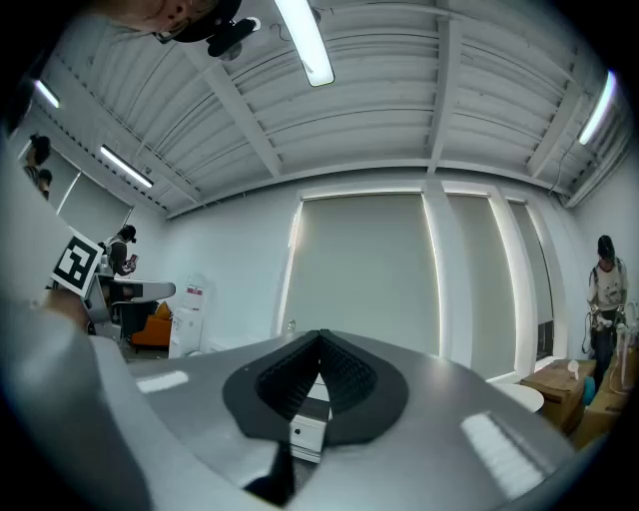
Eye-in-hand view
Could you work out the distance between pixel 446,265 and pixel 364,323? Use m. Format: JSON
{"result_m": 0.91}
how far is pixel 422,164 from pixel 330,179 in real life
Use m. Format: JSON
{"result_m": 1.12}
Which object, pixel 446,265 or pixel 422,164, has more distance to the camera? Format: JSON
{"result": "pixel 422,164"}
